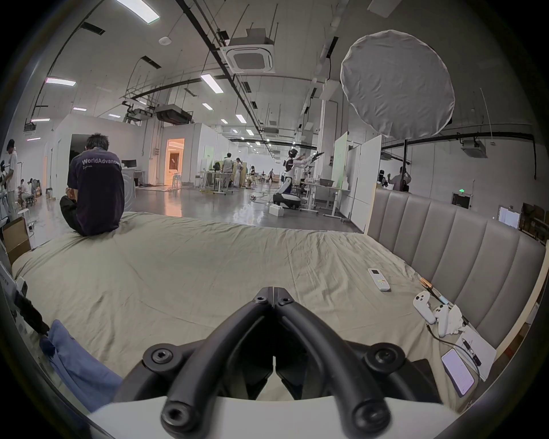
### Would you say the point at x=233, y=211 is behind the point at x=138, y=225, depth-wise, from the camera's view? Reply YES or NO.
YES.

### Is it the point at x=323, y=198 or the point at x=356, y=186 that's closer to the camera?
The point at x=356, y=186.

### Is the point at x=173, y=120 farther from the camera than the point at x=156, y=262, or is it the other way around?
The point at x=173, y=120.

